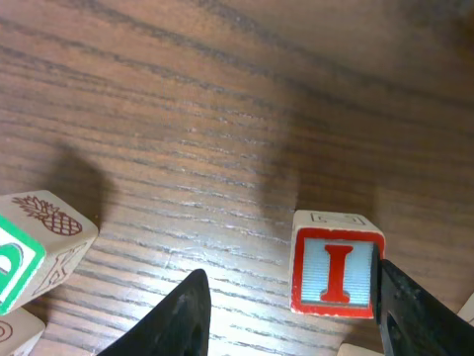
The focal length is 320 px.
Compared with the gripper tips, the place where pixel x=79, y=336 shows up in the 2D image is lower.
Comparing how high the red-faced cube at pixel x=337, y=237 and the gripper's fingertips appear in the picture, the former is higher.
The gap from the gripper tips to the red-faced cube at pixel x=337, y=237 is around 2.4 cm.
